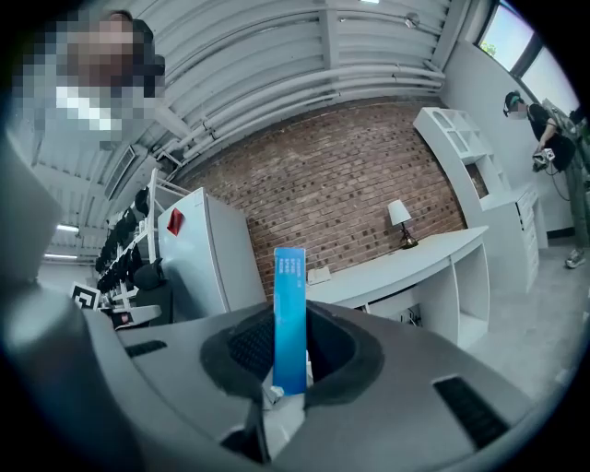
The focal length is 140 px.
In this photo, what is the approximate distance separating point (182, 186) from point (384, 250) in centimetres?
246.9

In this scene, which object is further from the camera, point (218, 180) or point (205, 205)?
point (218, 180)

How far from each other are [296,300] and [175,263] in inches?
37.91

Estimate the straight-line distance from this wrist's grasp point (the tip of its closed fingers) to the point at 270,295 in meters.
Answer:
1.203

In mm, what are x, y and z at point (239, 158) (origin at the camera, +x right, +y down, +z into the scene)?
(-634, -868, 1413)

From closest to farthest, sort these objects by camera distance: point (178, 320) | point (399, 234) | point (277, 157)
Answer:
point (178, 320)
point (399, 234)
point (277, 157)

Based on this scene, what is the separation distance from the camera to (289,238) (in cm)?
120.5

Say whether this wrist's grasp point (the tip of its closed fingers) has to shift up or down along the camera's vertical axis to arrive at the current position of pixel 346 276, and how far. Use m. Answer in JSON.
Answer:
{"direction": "down", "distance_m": 0.226}

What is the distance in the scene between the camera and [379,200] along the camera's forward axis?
1088 mm

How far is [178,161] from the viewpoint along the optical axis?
132.5cm

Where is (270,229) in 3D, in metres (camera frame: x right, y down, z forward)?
(-0.219, -0.045, 1.247)

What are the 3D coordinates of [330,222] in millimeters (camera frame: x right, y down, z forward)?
(302, -97, 1152)

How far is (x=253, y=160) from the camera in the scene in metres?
1.370

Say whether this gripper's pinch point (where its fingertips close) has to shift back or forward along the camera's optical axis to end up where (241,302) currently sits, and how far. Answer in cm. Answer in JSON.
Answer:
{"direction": "forward", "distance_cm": 66.5}

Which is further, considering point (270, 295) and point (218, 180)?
point (218, 180)

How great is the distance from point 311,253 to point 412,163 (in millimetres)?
1347

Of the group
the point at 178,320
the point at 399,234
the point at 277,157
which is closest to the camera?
the point at 178,320

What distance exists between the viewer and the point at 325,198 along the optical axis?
3.873 feet

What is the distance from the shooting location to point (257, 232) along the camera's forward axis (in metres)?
1.267

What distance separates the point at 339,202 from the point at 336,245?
1.228 ft

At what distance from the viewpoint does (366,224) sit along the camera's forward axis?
1.091 metres

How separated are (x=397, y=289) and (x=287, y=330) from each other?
647mm

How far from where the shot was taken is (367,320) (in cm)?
6.9

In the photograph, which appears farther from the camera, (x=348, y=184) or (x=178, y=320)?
(x=348, y=184)

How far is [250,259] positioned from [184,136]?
167.5 cm

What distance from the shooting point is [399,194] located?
41.54 inches

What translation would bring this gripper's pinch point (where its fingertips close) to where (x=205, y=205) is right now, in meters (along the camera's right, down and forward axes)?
(-0.514, -0.221, 0.613)
